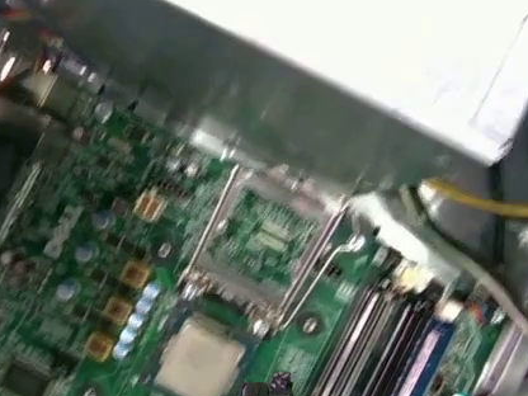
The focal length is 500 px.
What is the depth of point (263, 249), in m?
0.232
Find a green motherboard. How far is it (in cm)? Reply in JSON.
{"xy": [50, 315], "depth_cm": 23.1}
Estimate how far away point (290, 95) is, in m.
0.114
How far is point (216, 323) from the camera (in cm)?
22.7
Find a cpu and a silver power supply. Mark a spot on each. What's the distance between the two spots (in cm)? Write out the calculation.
Cpu: at (202, 358), depth ~ 22.6 cm
Silver power supply: at (340, 9), depth ~ 9.2 cm
Gap in the image plane ~ 11.1 cm
Depth gap = 22.6 - 9.2 = 13.4 cm
Distance = sqrt(gap in the image plane**2 + depth gap**2) = sqrt(11.1**2 + 13.4**2) = 17.4 cm
